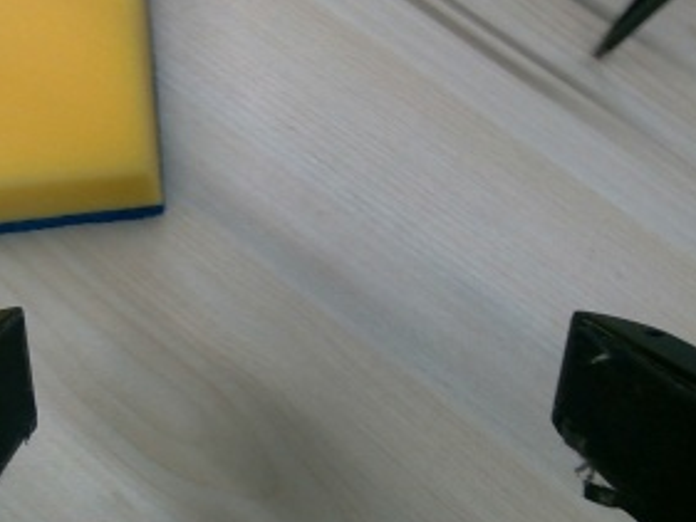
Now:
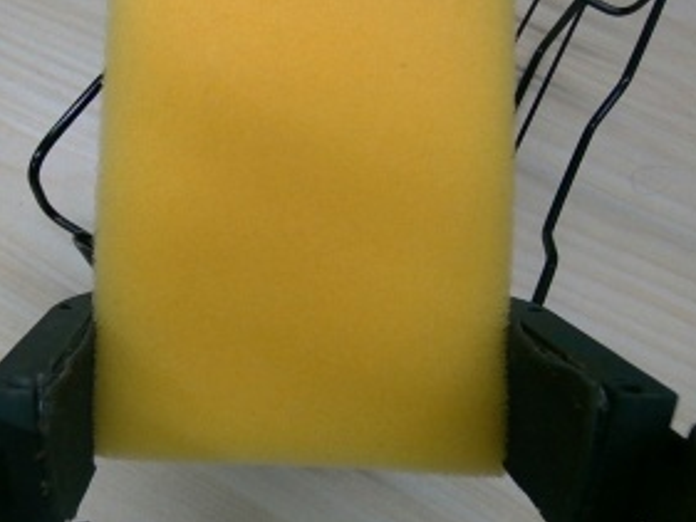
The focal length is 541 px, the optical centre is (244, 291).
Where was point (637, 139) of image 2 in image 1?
out of view
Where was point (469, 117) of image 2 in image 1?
out of view
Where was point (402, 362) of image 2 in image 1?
out of view
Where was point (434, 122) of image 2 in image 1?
out of view
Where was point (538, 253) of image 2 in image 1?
out of view
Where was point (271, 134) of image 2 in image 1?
out of view
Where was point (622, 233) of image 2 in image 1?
out of view
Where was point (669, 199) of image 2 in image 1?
out of view
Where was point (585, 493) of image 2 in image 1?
on the gripper
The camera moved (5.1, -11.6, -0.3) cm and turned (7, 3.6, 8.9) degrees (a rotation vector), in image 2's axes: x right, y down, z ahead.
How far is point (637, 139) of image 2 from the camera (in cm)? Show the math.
In image 1: out of view, so can't triangulate
Depth ≈ 23.7 cm
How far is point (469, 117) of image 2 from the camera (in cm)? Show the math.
In image 1: out of view, so can't triangulate
Depth ≈ 8.3 cm
